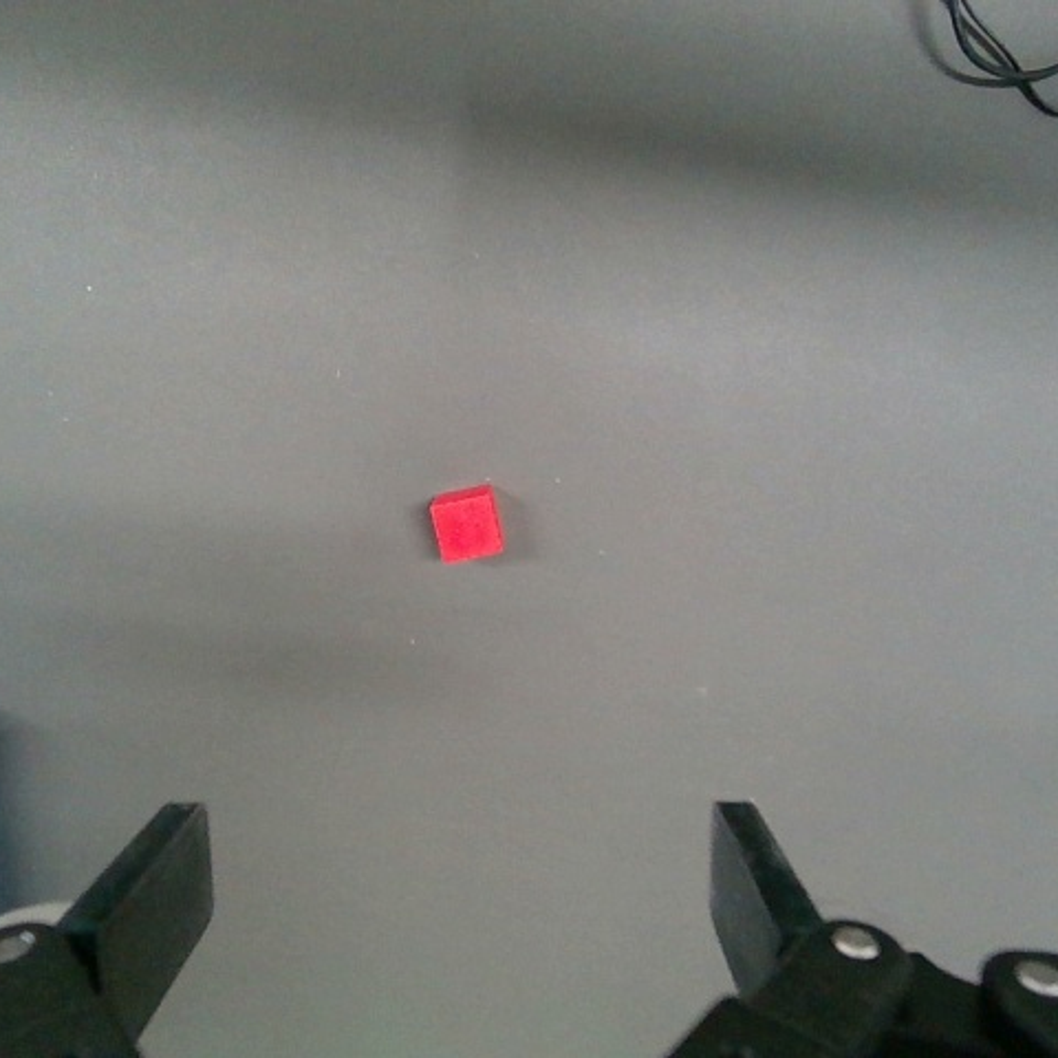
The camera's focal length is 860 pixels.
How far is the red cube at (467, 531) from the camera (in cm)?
52.1
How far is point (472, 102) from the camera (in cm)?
49.0
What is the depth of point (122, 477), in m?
0.535
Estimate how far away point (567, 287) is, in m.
0.509
